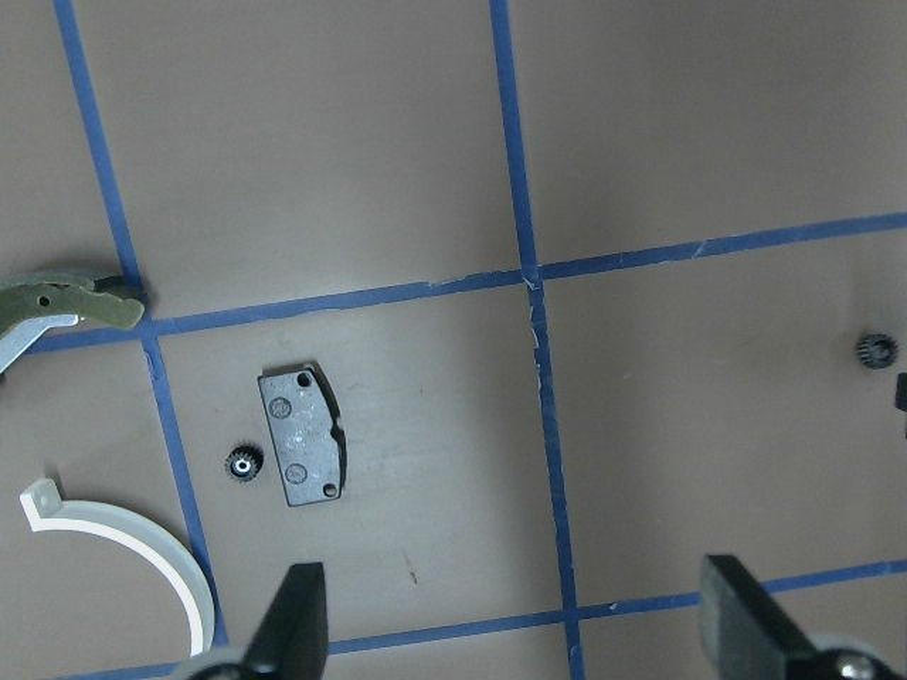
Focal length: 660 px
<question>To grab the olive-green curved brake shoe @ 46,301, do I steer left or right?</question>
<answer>Left</answer>
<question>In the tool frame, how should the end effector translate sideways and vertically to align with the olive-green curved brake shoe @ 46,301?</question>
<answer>25.5 centimeters left / 5.6 centimeters up</answer>
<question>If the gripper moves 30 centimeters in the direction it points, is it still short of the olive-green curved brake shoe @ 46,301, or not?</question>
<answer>No</answer>
